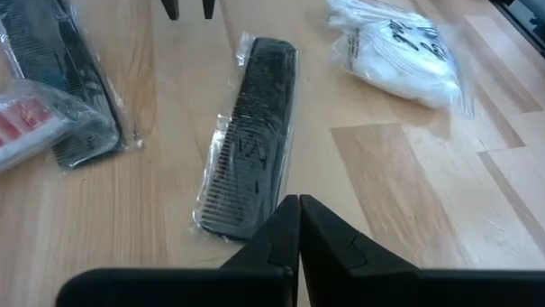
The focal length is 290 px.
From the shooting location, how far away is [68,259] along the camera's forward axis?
0.103 meters

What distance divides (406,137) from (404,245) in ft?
0.212

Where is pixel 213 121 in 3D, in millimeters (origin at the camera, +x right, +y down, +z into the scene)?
(-30, -16, 146)

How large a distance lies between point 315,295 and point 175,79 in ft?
0.414

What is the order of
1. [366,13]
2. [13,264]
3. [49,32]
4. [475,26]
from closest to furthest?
[13,264] < [49,32] < [366,13] < [475,26]

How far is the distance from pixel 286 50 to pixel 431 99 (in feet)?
0.306

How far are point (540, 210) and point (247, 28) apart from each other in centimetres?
20.4

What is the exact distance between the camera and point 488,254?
0.459ft

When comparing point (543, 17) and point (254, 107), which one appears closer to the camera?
point (254, 107)

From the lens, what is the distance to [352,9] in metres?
0.202

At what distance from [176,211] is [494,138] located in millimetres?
196

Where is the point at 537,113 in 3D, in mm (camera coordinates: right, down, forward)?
(193, -29, 208)

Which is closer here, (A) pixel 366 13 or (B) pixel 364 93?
(B) pixel 364 93

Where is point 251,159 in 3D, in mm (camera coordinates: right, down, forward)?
(-10, 3, 137)

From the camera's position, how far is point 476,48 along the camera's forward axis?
23.7 centimetres

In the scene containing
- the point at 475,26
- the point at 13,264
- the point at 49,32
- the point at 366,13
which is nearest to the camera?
the point at 13,264

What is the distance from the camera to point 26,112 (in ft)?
0.363

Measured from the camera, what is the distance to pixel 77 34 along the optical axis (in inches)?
6.11

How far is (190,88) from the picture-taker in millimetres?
154

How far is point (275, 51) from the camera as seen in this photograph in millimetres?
177

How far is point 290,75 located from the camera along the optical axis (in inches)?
6.71

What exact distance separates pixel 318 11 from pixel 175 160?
15.8cm
